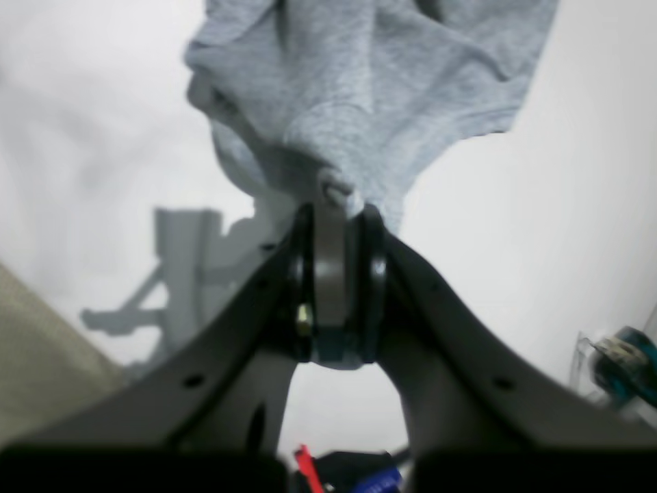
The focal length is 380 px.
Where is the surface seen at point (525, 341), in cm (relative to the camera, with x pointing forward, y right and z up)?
(38.3, 20.6, -9.9)

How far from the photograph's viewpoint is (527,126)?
0.305 meters

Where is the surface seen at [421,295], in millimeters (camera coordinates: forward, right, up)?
(79, 20, -10)

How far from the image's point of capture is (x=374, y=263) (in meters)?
0.092

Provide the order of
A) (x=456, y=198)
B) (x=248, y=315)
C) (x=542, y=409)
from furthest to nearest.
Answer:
(x=456, y=198) > (x=248, y=315) > (x=542, y=409)

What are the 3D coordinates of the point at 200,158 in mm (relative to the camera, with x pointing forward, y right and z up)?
(239, -80, 55)

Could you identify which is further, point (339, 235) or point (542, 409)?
point (339, 235)

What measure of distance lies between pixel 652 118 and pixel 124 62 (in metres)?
0.445

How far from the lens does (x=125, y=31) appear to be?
21.2 centimetres

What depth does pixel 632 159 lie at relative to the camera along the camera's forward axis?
0.353 m

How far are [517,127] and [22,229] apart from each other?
354 mm

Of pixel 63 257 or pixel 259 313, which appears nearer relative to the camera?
pixel 259 313

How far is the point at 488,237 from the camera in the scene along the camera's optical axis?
0.334m

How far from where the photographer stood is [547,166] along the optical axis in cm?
32.6

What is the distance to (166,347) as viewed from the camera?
0.891 feet

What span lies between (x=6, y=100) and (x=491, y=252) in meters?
0.360

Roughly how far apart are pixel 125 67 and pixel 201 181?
75mm

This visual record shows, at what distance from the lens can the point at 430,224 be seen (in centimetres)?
30.7

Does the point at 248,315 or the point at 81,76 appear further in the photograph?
the point at 81,76

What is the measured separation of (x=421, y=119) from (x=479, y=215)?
0.140 m

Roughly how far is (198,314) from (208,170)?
0.335ft

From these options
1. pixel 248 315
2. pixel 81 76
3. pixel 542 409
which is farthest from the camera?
pixel 81 76

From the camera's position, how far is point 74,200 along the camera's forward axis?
229mm
